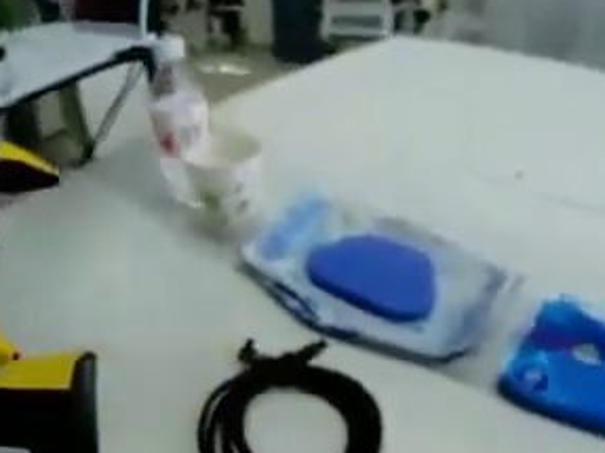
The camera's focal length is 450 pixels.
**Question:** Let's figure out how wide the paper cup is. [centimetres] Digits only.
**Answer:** 6.4

